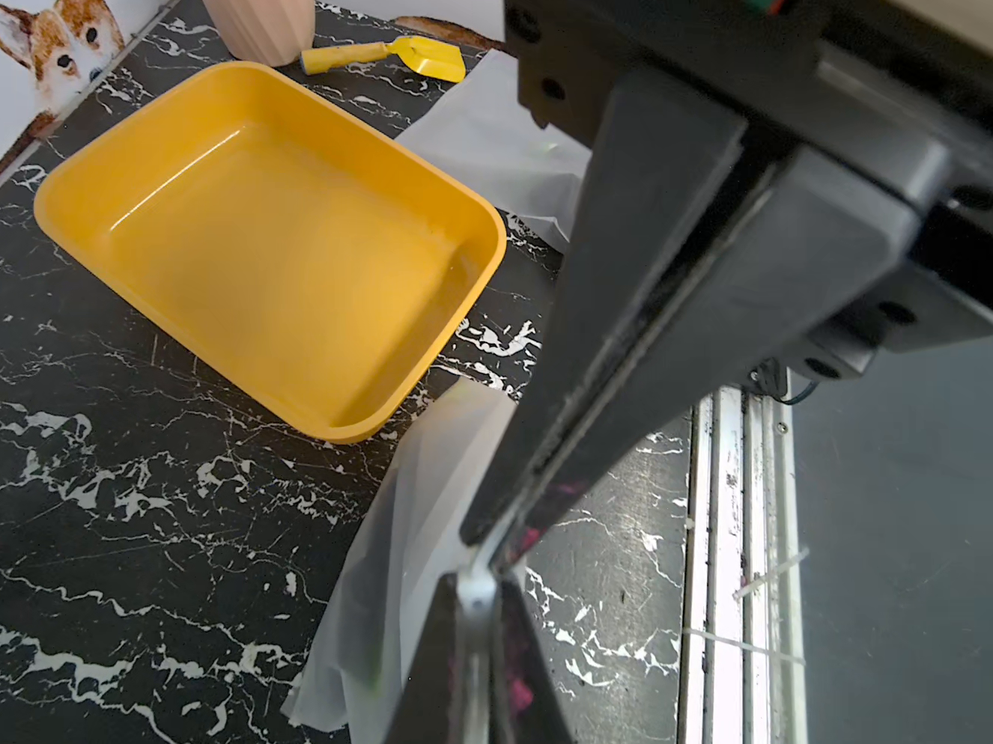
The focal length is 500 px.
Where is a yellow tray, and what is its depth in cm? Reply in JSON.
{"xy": [278, 235], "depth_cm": 49.1}
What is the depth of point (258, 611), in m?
0.354
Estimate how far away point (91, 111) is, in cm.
54.2
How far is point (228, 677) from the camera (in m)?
0.335
